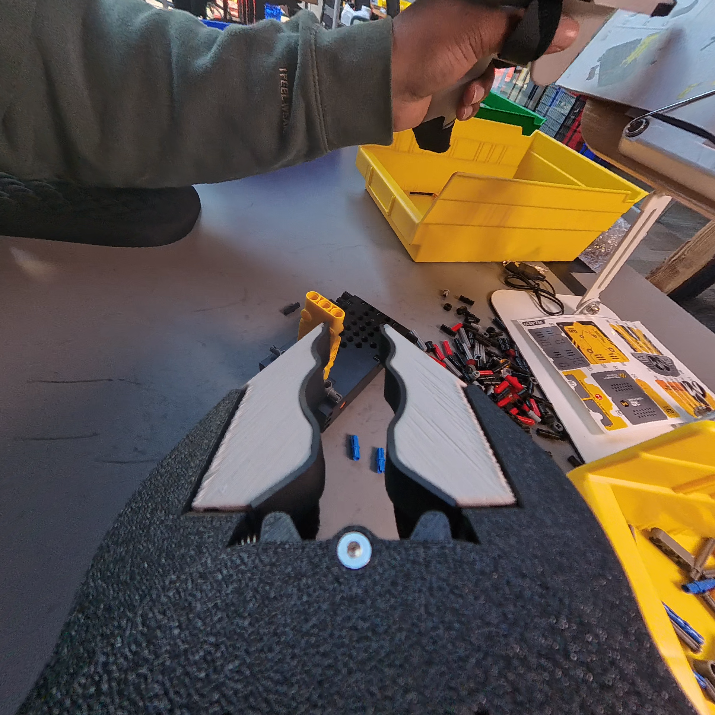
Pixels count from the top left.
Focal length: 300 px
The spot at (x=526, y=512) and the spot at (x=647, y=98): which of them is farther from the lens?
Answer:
The spot at (x=647, y=98).
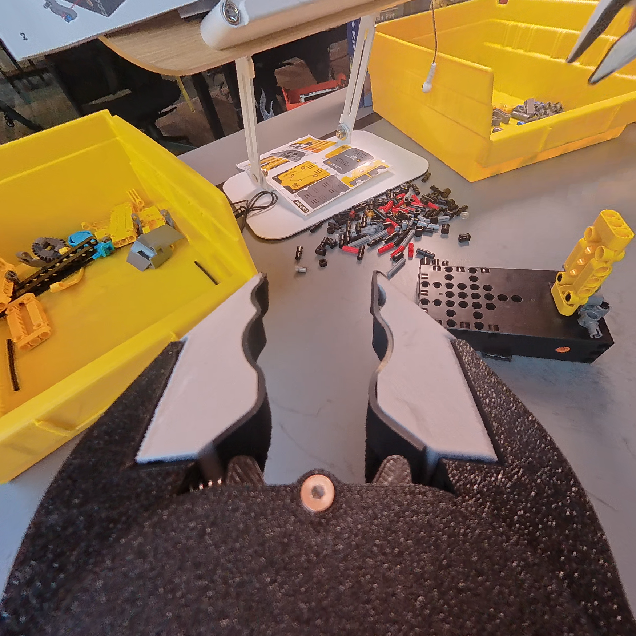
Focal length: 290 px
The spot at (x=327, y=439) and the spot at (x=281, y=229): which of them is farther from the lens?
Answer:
The spot at (x=281, y=229).
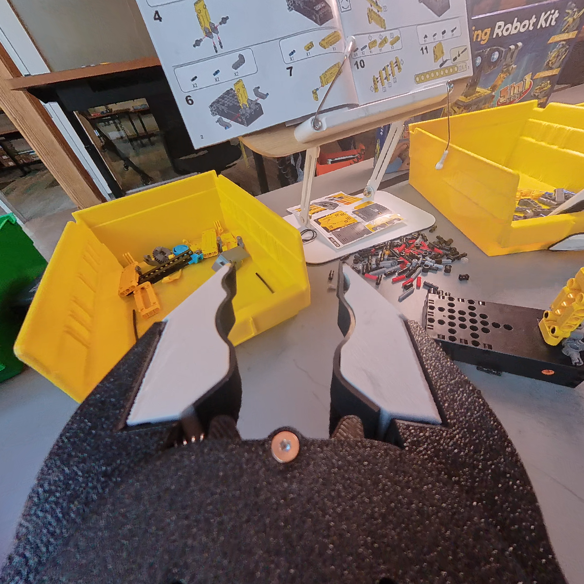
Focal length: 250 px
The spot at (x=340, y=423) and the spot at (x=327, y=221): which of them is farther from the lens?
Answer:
The spot at (x=327, y=221).
